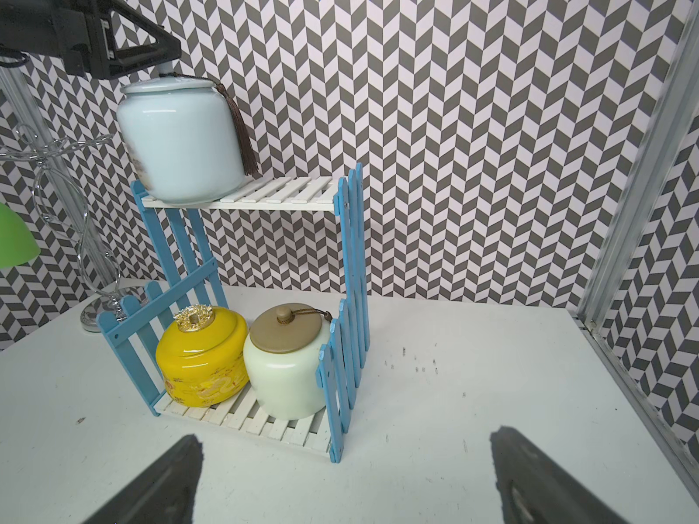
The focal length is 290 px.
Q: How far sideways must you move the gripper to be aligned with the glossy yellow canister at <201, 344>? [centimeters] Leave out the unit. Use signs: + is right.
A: -17.3
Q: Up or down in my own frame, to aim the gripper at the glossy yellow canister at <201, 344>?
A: down
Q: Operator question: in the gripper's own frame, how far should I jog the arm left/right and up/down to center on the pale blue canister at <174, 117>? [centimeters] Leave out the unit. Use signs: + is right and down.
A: [-16.8, -8.8]
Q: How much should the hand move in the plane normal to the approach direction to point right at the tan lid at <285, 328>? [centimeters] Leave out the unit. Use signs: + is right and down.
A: [-5.9, 14.4]
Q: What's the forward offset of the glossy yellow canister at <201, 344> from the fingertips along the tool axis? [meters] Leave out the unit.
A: 0.245
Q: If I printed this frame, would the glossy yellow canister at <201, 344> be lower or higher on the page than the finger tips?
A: higher
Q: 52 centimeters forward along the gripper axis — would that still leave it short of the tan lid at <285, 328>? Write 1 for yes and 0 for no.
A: 0
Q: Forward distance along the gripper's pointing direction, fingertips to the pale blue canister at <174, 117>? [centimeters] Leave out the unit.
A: 28.4
